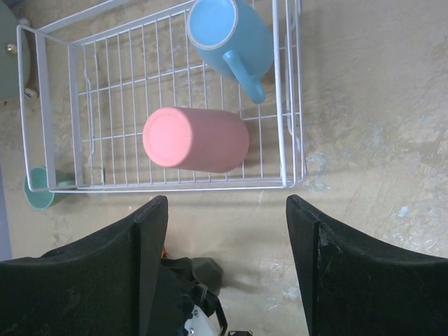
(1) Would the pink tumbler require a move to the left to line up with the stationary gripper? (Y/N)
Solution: N
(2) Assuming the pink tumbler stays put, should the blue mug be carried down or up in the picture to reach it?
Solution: down
